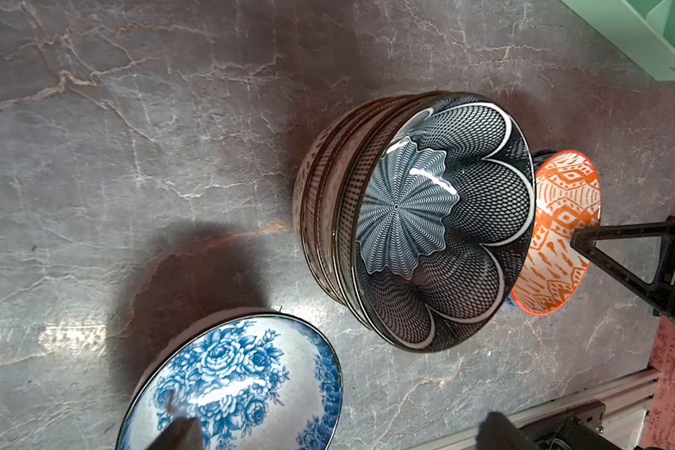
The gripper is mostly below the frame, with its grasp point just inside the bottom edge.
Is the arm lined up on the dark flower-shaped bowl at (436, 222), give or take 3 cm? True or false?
false

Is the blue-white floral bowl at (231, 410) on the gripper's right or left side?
left

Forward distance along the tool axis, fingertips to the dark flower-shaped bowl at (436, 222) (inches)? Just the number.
5.6

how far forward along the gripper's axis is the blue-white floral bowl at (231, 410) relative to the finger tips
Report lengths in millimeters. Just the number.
104

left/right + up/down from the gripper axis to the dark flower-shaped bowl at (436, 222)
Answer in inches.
right: 2.3, down: 0.9

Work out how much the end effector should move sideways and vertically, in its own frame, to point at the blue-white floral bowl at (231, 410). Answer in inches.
left: 2.6, down: 5.0

